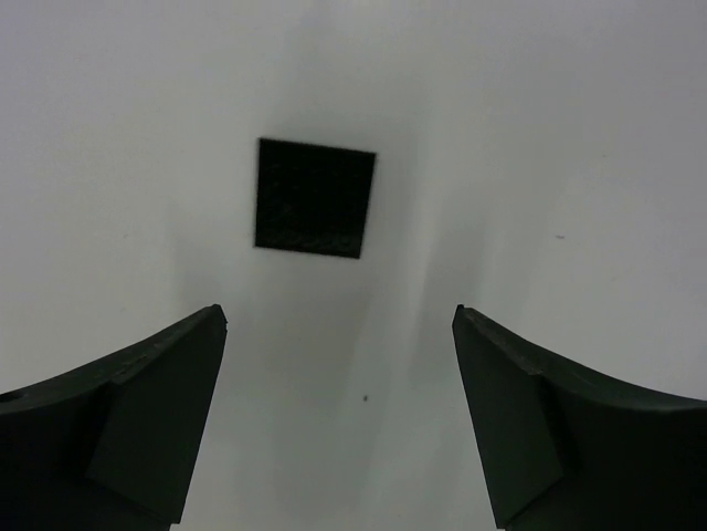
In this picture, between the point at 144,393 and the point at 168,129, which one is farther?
the point at 168,129

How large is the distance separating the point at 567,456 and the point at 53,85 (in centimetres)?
20.5

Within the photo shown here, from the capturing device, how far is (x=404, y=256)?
199mm

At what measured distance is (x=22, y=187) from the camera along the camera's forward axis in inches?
7.17

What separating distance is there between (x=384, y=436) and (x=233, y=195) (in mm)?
160

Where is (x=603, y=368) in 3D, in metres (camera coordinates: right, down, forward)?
(0.133, 0.055, 0.231)

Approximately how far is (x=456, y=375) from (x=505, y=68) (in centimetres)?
15.0

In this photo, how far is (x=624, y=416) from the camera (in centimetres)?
5.6

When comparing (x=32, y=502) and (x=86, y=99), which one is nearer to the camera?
(x=32, y=502)

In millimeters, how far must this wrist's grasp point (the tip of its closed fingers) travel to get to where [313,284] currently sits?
59

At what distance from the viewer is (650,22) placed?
15.8 cm

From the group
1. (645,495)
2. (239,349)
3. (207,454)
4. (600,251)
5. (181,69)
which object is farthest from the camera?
(207,454)

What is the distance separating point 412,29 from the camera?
158 millimetres

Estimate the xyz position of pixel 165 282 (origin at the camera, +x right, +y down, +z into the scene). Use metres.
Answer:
(-0.091, 0.008, 0.203)

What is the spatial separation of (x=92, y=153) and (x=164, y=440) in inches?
5.11

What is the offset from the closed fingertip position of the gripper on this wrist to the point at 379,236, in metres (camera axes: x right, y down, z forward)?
(0.016, -0.032, 0.045)

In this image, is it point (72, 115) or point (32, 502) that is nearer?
point (32, 502)

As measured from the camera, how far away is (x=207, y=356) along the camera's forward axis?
13.4cm

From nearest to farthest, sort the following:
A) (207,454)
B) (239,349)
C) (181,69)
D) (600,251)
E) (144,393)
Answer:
1. (144,393)
2. (181,69)
3. (600,251)
4. (239,349)
5. (207,454)

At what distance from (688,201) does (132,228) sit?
247 mm

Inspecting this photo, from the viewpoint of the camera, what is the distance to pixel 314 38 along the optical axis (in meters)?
0.16

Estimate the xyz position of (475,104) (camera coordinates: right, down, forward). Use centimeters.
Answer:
(4.7, -6.4, 17.0)

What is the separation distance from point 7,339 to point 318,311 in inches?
6.24

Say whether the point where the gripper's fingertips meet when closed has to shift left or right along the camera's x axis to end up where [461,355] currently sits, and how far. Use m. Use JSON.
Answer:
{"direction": "right", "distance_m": 0.041}

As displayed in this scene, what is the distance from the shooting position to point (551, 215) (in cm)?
19.2

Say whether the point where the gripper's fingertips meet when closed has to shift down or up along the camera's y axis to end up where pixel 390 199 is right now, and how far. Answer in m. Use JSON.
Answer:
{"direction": "up", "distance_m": 0.047}

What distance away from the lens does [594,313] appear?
0.707 feet
